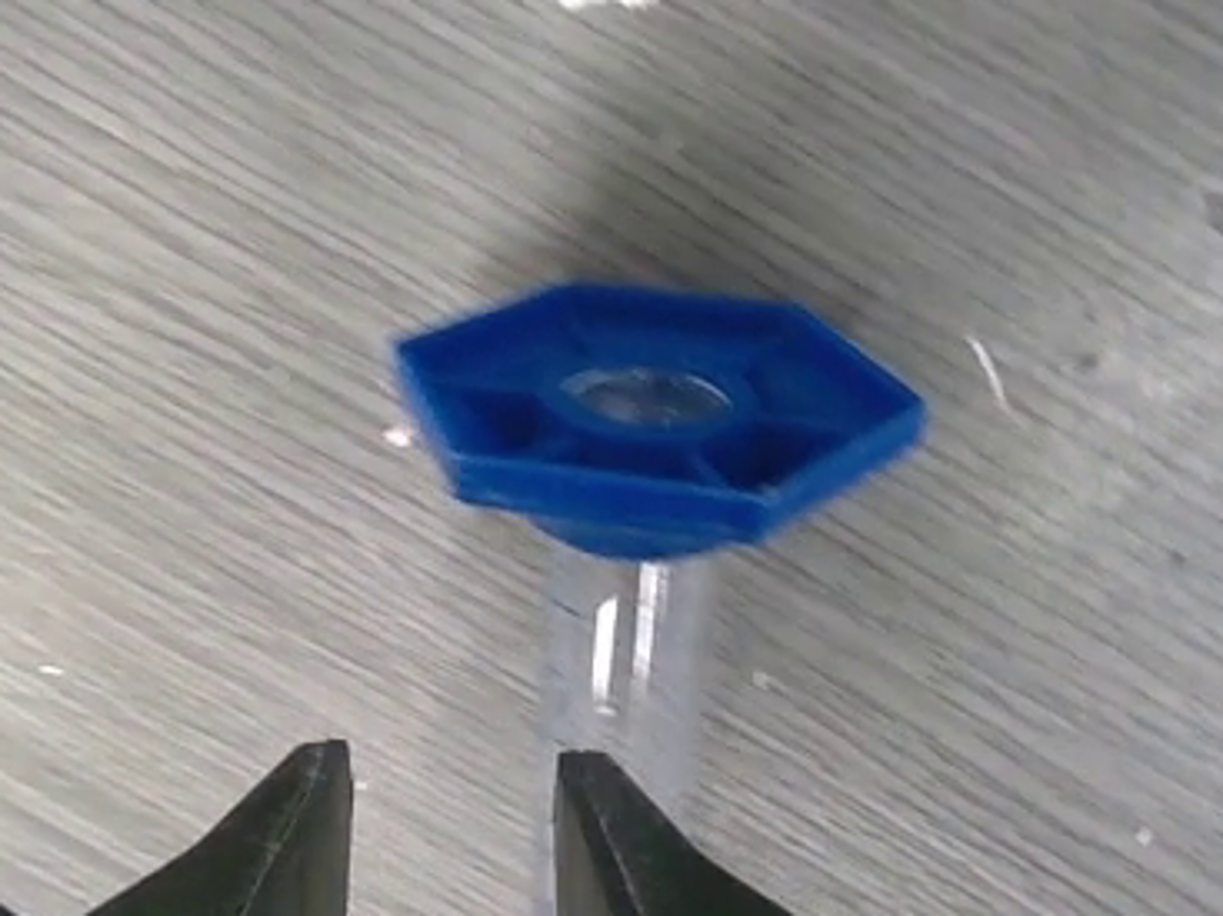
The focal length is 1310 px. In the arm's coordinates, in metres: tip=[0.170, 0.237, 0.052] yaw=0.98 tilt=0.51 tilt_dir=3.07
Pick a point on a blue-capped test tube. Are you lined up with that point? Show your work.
Blue-capped test tube: at (661, 424)
Where the gripper would land: (538, 614)
Error right in the image ≈ 0.020 m
Error up in the image ≈ 0.040 m
Image right, in the arm's axes = (cos(yaw), sin(yaw)) = (cos(0.98), sin(0.98)) = (0.557, 0.830)
Image up, in the arm's axes = (-sin(yaw), cos(yaw)) = (-0.830, 0.557)
Move = error right × image right + error up × image up = 0.020 × (0.557, 0.830) + 0.040 × (-0.830, 0.557) = (-0.022, 0.039) m
Target = tip + move = (0.170, 0.237) + (-0.022, 0.039) = (0.148, 0.276) m
Length of the move = √((-0.022)² + 0.039²) = 0.045 m
Lined up (within 0.02 m)? 0.045 ≥ 0.02, so no
